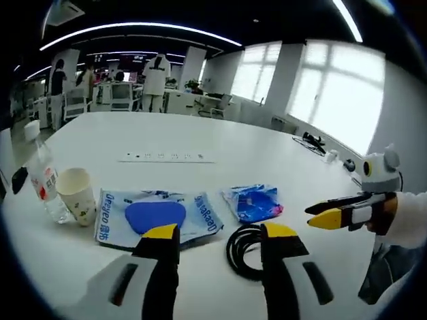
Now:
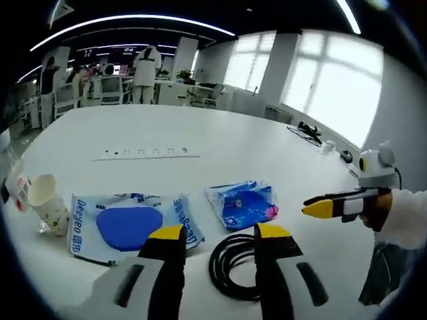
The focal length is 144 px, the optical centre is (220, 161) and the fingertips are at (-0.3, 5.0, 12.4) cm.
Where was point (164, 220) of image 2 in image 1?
[187, 214]
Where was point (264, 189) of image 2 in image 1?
[271, 190]
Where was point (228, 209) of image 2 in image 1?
[241, 205]
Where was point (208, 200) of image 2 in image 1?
[223, 198]
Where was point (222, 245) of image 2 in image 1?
[236, 234]
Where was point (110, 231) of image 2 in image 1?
[138, 221]
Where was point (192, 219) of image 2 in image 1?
[213, 211]
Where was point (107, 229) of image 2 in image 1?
[135, 220]
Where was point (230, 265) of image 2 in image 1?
[243, 249]
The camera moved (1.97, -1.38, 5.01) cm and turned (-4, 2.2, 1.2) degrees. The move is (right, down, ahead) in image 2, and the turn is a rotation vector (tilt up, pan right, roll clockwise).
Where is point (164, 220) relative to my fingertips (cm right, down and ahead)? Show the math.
Same point in image 1: (187, 214)
Lens distortion: too large to triangulate
Depth by eye: about 19.5 cm
Right of the camera: about -8.5 cm
Down from the camera: about 9.0 cm
Offset = (right, down, depth) - fingertips = (-8.5, 9.0, 19.5) - (-0.3, 5.0, 12.4) = (-8.2, 4.0, 7.1) cm
Between the fingers? no
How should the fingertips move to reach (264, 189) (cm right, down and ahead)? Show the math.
Same point in image 1: (271, 190)
Lens distortion: too large to triangulate
Depth by eye: about 29.3 cm
Right of the camera: about 9.5 cm
Down from the camera: about 5.9 cm
Offset = (right, down, depth) - fingertips = (9.5, 5.9, 29.3) - (-0.3, 5.0, 12.4) = (9.8, 0.9, 16.9) cm
Between the fingers? no
